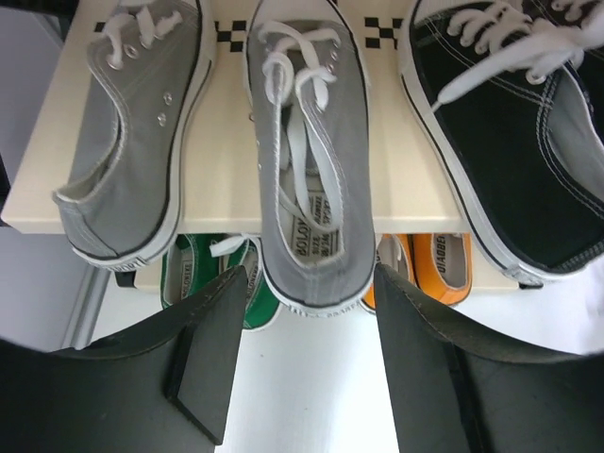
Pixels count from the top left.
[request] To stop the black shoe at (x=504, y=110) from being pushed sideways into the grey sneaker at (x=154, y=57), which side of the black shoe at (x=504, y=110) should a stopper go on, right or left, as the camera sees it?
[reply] Left
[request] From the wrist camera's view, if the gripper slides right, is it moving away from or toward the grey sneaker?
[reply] Away from
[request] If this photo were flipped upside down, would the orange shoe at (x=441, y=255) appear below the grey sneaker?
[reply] No
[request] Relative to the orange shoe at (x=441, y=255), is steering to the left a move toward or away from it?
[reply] Away from
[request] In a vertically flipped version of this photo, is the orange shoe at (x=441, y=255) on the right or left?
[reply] Right
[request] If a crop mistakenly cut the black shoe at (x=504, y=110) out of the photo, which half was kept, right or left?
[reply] Left
